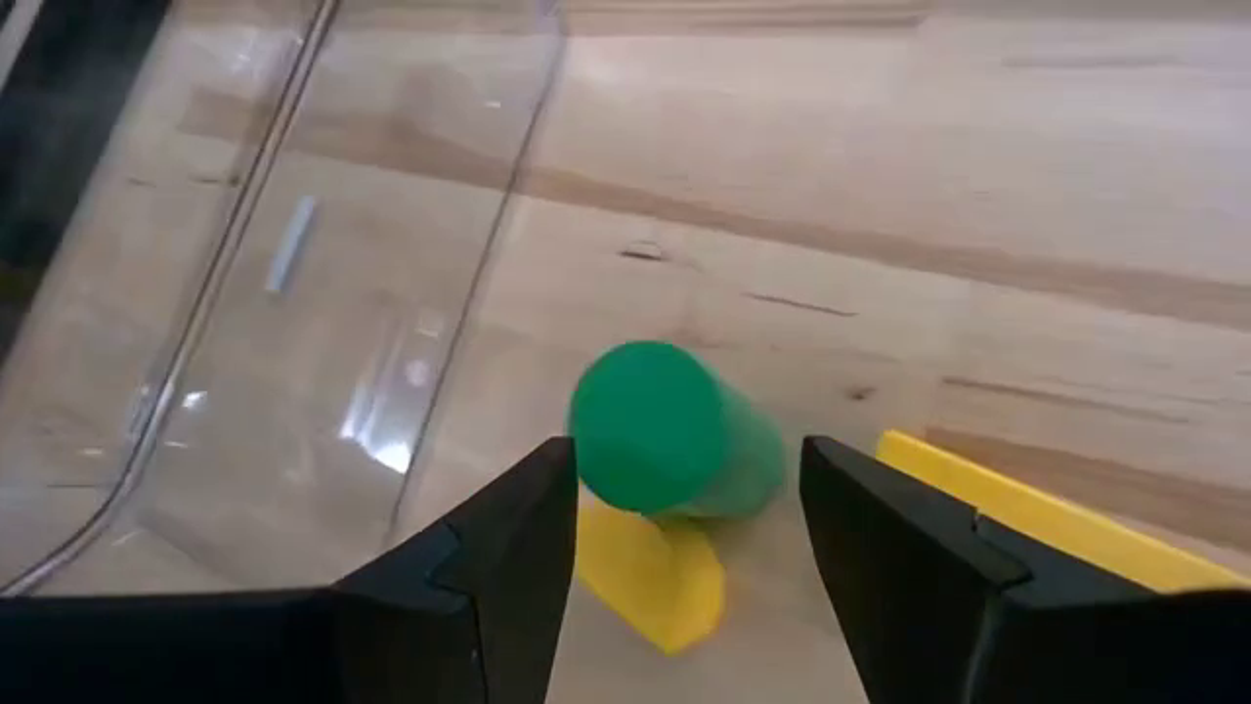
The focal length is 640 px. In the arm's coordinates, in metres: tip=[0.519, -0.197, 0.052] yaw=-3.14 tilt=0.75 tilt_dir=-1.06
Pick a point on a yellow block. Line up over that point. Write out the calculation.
Yellow block: pixel (646, 575)
Where the gripper would land: (696, 460)
Error right in the image ≈ -0.030 m
Error up in the image ≈ -0.022 m
Image right, in the arm's axes = (cos(yaw), sin(yaw)) = (cos(-3.14), sin(-3.14)) = (-1.000, -0.002)
Image up, in the arm's axes = (-sin(yaw), cos(yaw)) = (0.002, -1.000)
Move = error right × image right + error up × image up = -0.030 × (-1.000, -0.002) + (-0.022) × (0.002, -1.000) = (0.030, 0.022) m
Goal = tip + move = (0.519, -0.197) + (0.030, 0.022) = (0.549, -0.175) m
Distance to move = √(0.030² + 0.022²) = 0.037 m
Lined up already (within 0.02 m)? 0.037 ≥ 0.02, so no
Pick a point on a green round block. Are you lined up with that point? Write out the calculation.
Green round block: pixel (675, 431)
Where the gripper would land: (696, 460)
Error right in the image ≈ -0.003 m
Error up in the image ≈ 0.004 m
Image right, in the arm's axes = (cos(yaw), sin(yaw)) = (cos(-3.14), sin(-3.14)) = (-1.000, -0.002)
Image up, in the arm's axes = (-sin(yaw), cos(yaw)) = (0.002, -1.000)
Move = error right × image right + error up × image up = -0.003 × (-1.000, -0.002) + 0.004 × (0.002, -1.000) = (0.003, -0.004) m
Goal = tip + move = (0.519, -0.197) + (0.003, -0.004) = (0.522, -0.201) m
Distance to move = √(0.003² + (-0.004)²) = 0.005 m
Lined up (within 0.02 m)? 0.005 < 0.02, so yes
